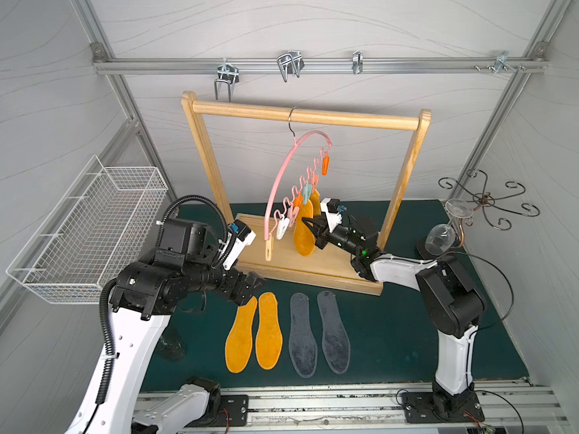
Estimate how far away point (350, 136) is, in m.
1.03
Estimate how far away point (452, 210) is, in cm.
76.0
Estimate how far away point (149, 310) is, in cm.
38.8
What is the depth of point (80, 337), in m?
0.72
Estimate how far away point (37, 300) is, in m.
0.57
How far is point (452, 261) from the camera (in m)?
0.57
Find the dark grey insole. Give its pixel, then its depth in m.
(336, 346), 0.856 m
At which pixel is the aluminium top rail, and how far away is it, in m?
(533, 64), 0.801 m
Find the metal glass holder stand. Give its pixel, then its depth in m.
(454, 190), 1.202 m
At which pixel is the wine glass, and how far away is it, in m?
(441, 238), 0.875 m
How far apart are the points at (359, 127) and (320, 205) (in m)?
0.23
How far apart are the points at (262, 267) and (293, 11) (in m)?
0.74
